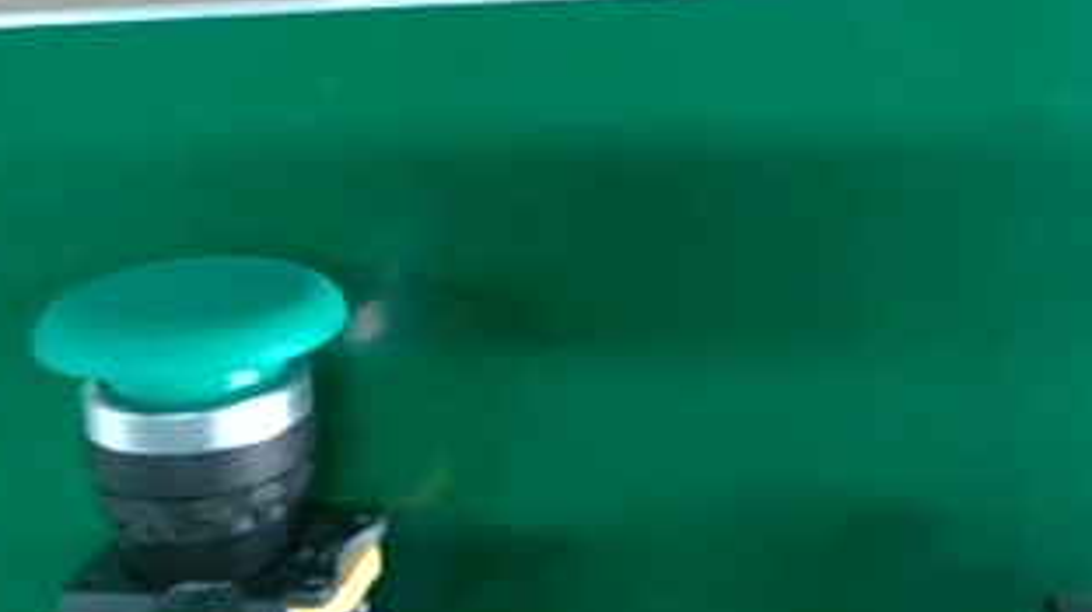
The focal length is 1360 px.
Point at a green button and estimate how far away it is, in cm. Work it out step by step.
Location: (180, 333)
Endpoints: (33, 333), (337, 333)
Apparent size = 337 - 33 = 304 px
Real size: about 3.8 cm
Distance = focal length * real size / apparent size = 1360 * 3.8 / 304 = 17.0 cm
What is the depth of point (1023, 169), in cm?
18.2
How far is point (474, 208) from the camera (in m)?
0.187
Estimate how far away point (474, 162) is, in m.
0.186
